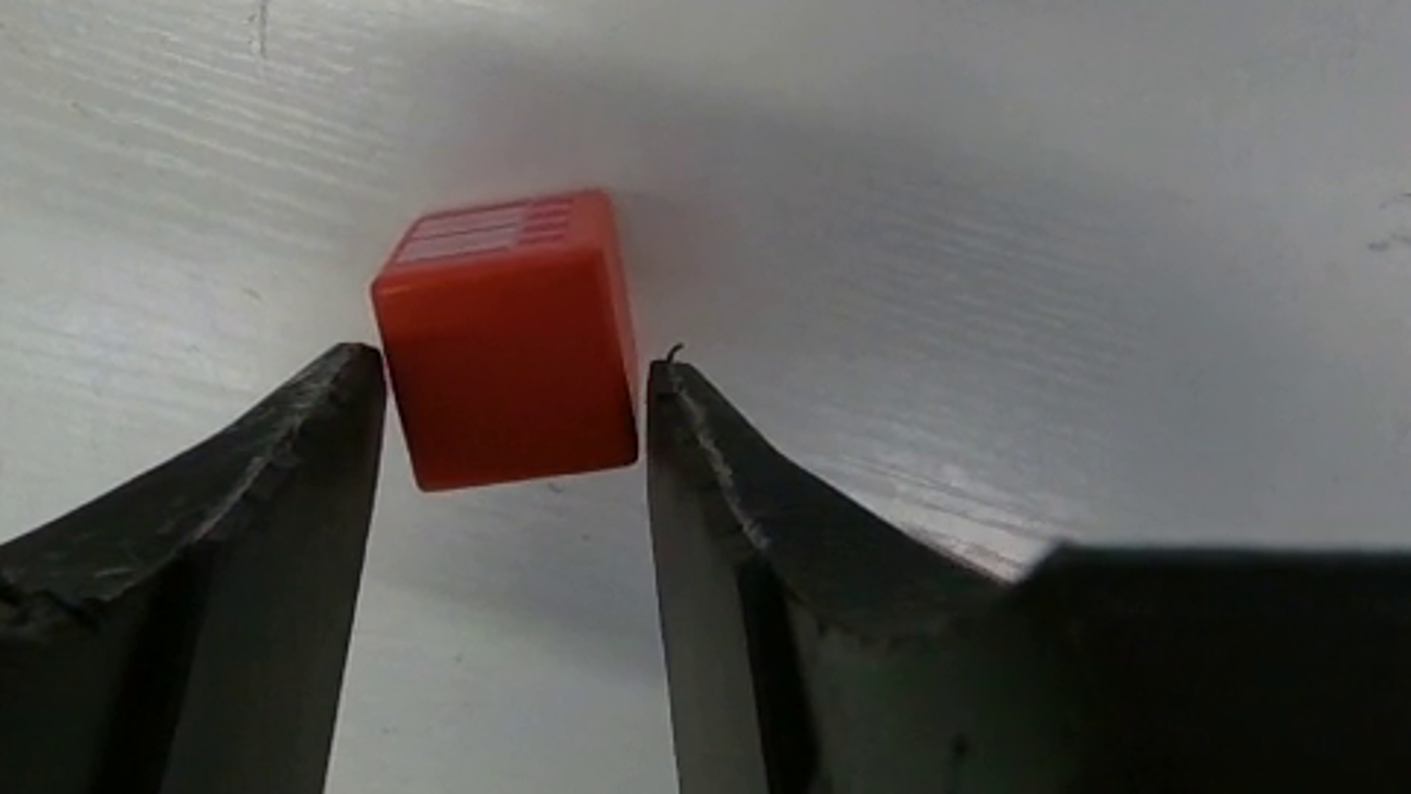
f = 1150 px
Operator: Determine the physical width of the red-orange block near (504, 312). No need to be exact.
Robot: Around 3 cm.
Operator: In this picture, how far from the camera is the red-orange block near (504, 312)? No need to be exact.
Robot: Around 14 cm.
